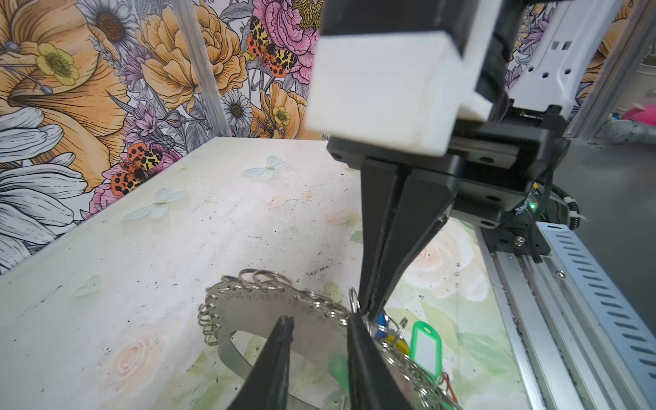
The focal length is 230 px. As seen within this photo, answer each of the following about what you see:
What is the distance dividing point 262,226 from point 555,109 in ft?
1.412

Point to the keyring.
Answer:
[270,312]

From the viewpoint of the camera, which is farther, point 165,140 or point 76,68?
point 165,140

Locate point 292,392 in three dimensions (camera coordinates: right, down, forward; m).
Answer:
(-0.025, 0.171, 0.215)

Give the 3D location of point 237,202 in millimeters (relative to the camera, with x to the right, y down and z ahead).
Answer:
(-166, 10, 466)

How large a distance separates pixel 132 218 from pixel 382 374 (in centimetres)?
55.2

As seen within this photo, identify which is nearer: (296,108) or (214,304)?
(214,304)

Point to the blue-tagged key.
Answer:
(381, 320)

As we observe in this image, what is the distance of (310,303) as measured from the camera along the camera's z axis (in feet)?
0.386

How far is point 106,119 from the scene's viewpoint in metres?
0.515

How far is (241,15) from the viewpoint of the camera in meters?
0.630

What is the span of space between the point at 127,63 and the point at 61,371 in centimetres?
58.5

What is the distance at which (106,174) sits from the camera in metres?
0.528

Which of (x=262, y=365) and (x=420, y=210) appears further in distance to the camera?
(x=420, y=210)

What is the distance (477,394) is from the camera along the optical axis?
0.668 ft

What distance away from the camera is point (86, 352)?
0.262 meters

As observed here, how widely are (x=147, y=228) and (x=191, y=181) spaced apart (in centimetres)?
15.3

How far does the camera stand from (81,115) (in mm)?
475

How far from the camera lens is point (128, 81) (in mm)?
550
